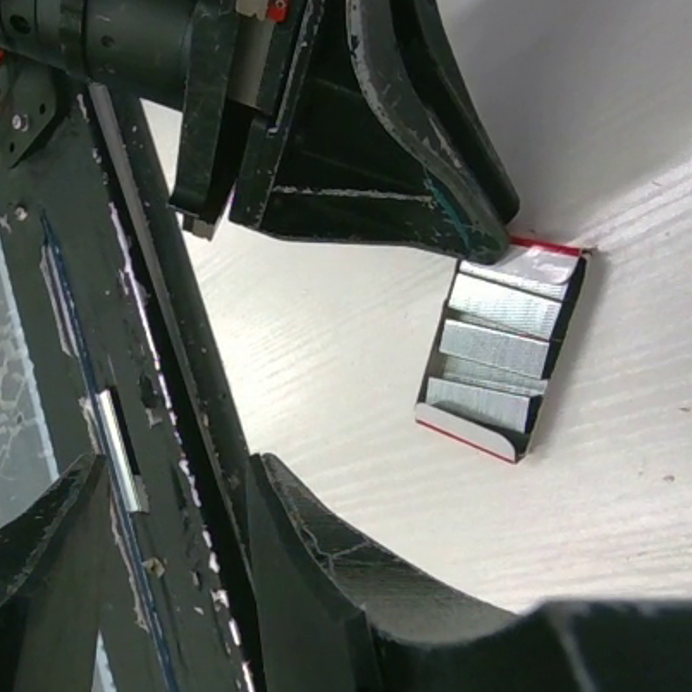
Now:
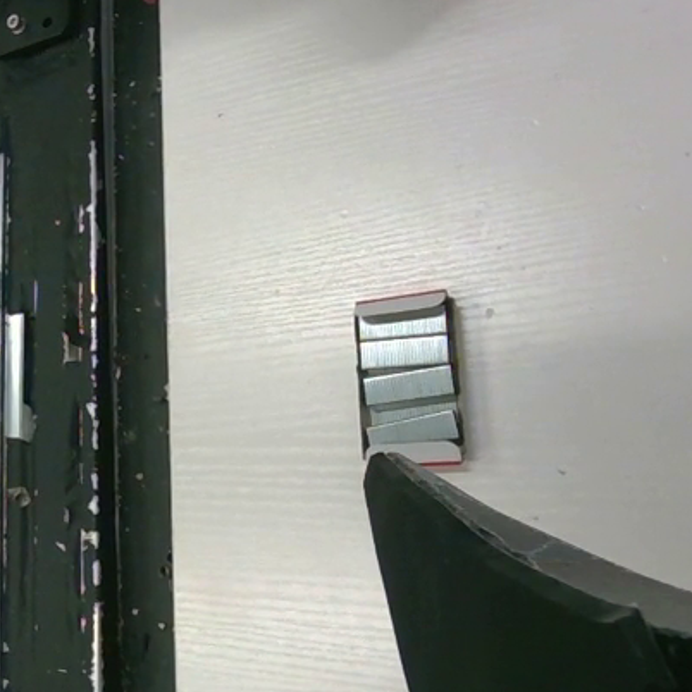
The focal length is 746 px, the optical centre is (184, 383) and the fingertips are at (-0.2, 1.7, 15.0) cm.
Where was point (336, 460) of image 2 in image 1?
[412, 463]
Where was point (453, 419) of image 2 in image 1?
[527, 404]
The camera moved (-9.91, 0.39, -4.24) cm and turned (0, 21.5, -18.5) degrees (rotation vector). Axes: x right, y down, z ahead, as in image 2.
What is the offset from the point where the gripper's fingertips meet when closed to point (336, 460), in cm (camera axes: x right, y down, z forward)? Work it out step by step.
Same point in image 1: (412, 463)
Lens distortion: small
Corrected for the turn = (412, 463) rotated by (0, -21.5, 18.5) degrees = (94, 482)
Shift in x = 94 - 336 = -242 px
Pixels from centre = 94 - 184 = -90 px
Depth = (focal length * move right - pixels from centre * move ahead) / shift = (746 * (-9.91) - (-90) * (-4.24)) / (-242) = (-7392.86 - 381.6) / (-242) = -7774.46 / (-242) = 32.1 cm
Right of the camera = (x - centre x) * depth / focal length = (336 - 184) * 32.1 / 746 = 6.5 cm
Down from the camera = (y - centre y) * depth / focal length = (460 - 383) * 32.1 / 746 = 3.3 cm
From the fingertips = (right, down, depth) - fingertips = (6.5, 3.3, 32.1) - (-0.2, 1.7, 15.0) = (6.7, 1.6, 17.1) cm
Between the fingers? no
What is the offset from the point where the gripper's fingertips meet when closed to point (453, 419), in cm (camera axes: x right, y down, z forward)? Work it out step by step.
Same point in image 1: (527, 404)
Lens distortion: small
Corrected for the turn = (527, 404) rotated by (0, -21.5, 18.5) degrees = (208, 458)
Shift in x = 208 - 453 = -245 px
Pixels from centre = 208 - 184 = 24 px
Depth = (focal length * move right - pixels from centre * move ahead) / shift = (746 * (-9.91) - 24 * (-4.24)) / (-245) = (-7392.86 - (-101.76)) / (-245) = -7291.1 / (-245) = 29.8 cm
Right of the camera = (x - centre x) * depth / focal length = (453 - 184) * 29.8 / 746 = 10.7 cm
Down from the camera = (y - centre y) * depth / focal length = (419 - 383) * 29.8 / 746 = 1.4 cm
From the fingertips = (right, down, depth) - fingertips = (10.7, 1.4, 29.8) - (-0.2, 1.7, 15.0) = (10.9, -0.3, 14.8) cm
Between the fingers? no
